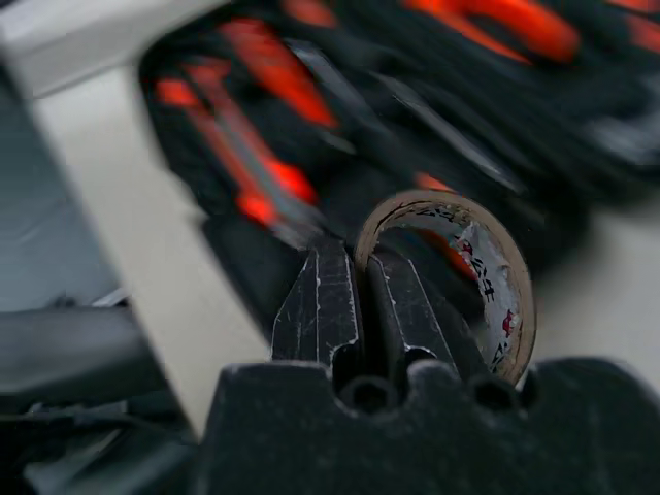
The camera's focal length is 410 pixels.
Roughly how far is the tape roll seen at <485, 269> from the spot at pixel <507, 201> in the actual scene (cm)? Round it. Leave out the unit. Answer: 7
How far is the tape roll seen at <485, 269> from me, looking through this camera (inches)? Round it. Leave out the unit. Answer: 5
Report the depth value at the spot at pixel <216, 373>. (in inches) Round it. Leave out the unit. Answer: 7
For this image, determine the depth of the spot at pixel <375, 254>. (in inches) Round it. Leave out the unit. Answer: 4
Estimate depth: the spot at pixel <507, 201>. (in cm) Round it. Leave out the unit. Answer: 17
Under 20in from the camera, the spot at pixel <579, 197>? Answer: Yes.
